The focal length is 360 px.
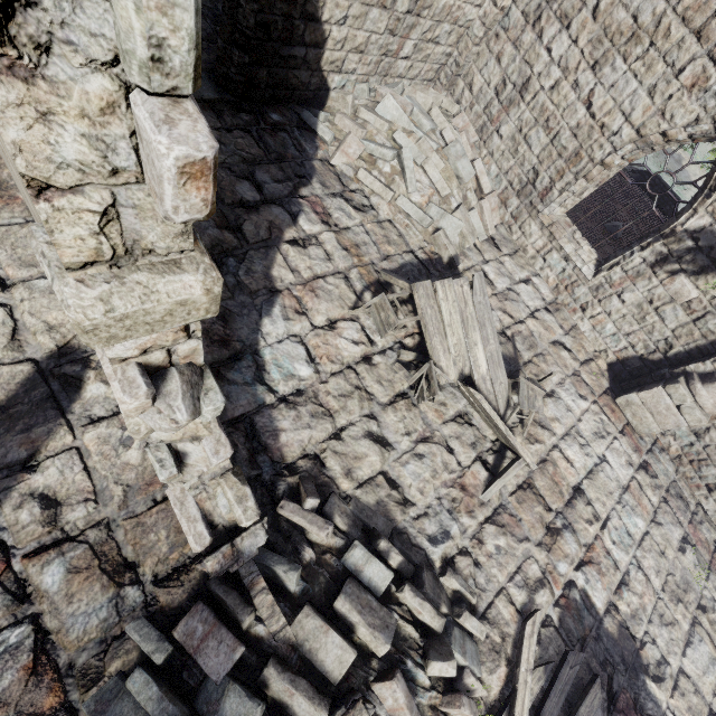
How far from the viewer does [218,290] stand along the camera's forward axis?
2109mm

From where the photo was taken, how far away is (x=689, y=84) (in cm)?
634

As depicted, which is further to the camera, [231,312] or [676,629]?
[676,629]

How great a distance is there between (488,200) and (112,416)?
8977mm

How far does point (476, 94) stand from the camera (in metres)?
9.07

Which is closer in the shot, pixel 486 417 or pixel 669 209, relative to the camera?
pixel 486 417

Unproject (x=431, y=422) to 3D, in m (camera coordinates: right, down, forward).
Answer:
(1.27, 1.11, 6.19)

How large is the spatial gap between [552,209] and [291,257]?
22.0 feet

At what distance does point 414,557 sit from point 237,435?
301 centimetres

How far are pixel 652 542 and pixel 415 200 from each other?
28.5 feet

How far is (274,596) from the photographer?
13.0 ft

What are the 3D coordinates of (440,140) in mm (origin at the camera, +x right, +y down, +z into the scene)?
(1911, -5057, 8320)

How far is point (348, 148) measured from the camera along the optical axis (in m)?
7.52

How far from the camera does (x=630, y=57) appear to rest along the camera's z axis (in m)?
6.80

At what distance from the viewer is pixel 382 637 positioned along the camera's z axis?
3900mm

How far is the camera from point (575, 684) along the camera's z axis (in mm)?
5406

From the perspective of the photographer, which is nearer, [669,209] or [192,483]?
[192,483]

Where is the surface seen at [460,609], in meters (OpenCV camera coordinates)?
(1.41, 3.45, 4.92)

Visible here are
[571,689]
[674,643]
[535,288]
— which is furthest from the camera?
[535,288]

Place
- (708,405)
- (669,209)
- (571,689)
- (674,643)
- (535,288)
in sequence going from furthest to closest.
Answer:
(669,209) > (535,288) > (708,405) > (674,643) > (571,689)

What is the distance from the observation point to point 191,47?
1216 millimetres

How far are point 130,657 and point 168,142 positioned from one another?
15.3 ft

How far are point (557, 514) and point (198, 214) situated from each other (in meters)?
7.43
